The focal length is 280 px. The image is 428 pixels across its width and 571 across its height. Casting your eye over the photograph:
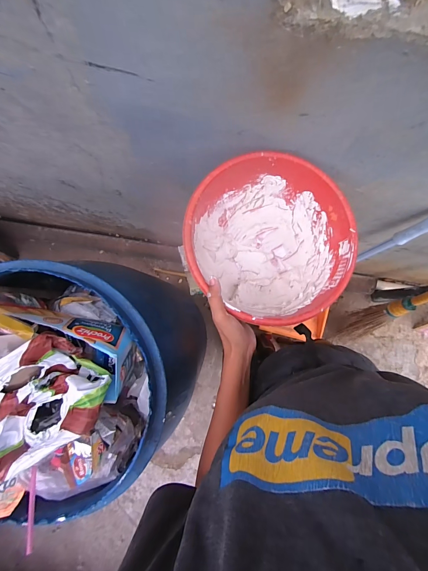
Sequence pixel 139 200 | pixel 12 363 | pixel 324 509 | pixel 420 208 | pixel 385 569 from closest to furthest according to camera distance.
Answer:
pixel 385 569 < pixel 324 509 < pixel 12 363 < pixel 420 208 < pixel 139 200

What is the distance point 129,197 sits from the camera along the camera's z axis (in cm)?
77.8

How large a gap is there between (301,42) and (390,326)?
1310 mm

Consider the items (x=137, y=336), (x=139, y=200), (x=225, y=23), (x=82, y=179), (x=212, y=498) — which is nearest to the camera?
(x=212, y=498)

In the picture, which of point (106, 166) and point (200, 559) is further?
point (106, 166)

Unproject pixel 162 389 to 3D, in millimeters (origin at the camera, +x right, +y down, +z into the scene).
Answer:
(-82, 165, 451)

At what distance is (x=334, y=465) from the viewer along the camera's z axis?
0.682ft

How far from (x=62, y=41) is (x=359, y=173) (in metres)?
0.448

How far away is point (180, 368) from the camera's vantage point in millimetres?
558

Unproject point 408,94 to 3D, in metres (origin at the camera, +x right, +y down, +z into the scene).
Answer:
(0.212, -0.208, 0.310)

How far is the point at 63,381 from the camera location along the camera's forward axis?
41.9cm

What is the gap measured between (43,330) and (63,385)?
8.6cm

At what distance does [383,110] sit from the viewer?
33.7 centimetres

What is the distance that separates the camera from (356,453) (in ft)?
0.739

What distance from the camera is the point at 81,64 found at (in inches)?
13.50

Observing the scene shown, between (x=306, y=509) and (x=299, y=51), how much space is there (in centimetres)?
39.3

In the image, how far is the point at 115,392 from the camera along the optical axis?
0.430 metres

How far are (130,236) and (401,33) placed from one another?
1.151m

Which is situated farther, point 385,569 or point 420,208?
point 420,208

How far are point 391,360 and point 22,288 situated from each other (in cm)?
139.4

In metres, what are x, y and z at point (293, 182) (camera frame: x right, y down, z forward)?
(0.133, -0.171, 0.471)

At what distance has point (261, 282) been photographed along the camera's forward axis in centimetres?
49.3

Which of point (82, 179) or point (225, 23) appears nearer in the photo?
point (225, 23)
